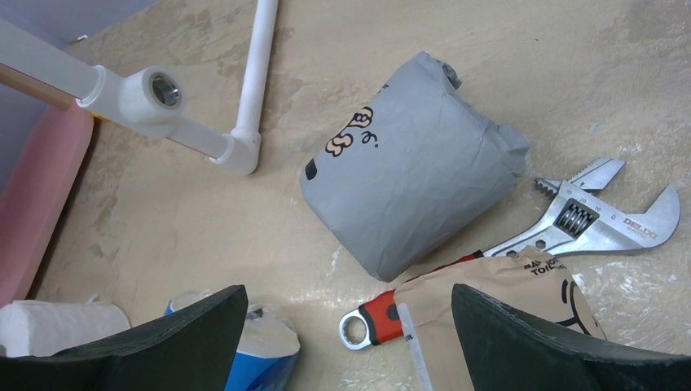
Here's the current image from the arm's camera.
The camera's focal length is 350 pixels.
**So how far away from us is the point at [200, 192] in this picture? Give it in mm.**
432

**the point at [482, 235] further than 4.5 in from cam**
Yep

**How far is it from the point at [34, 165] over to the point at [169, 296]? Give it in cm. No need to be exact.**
41

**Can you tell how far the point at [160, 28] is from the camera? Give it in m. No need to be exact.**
0.59

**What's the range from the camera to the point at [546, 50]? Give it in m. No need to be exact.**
0.29

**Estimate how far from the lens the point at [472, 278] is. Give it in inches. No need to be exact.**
7

